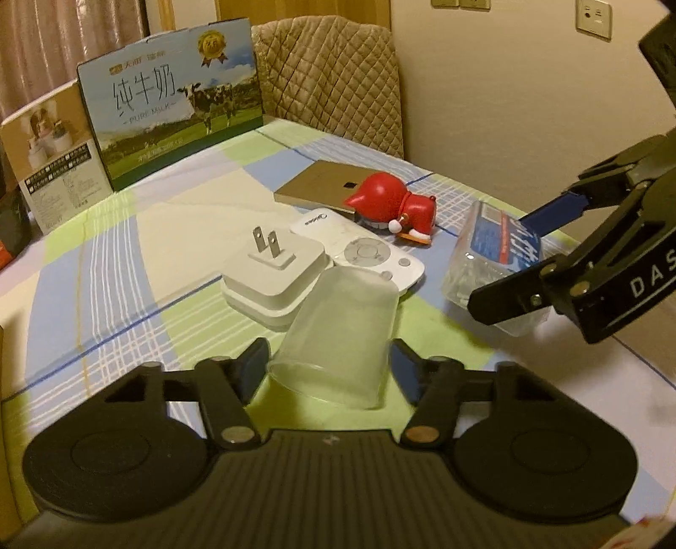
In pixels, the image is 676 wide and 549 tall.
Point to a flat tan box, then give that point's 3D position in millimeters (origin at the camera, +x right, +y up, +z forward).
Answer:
(325,186), at (-5, 78, 298)

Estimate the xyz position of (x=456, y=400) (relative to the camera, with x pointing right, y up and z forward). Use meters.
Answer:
(0.032, -0.035, 0.072)

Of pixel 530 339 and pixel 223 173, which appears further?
pixel 223 173

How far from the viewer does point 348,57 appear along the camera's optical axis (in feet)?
2.014

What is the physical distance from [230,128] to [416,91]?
0.581 metres

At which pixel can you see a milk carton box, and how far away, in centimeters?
[169, 97], 35.9 centimeters

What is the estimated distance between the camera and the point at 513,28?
0.463 m

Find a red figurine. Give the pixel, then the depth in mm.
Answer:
(389,203), 232 mm

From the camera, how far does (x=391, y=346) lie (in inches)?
5.82

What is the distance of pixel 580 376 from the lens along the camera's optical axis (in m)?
0.135

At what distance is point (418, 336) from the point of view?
0.577 feet

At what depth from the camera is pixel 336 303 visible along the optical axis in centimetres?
16.1

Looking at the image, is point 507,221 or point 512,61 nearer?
point 507,221

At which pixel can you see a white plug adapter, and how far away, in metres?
(275,270), 0.189 metres

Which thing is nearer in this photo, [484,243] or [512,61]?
[484,243]

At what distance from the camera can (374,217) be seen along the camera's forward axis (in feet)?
0.778

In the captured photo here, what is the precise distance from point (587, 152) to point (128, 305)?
2.708ft

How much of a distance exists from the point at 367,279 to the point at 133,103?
0.395 m

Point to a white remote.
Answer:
(359, 254)

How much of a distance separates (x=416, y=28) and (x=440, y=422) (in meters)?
0.918

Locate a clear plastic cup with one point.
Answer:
(338, 338)

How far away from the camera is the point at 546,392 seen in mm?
68

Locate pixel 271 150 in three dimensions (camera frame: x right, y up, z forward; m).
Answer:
(-0.081, 0.158, 0.404)
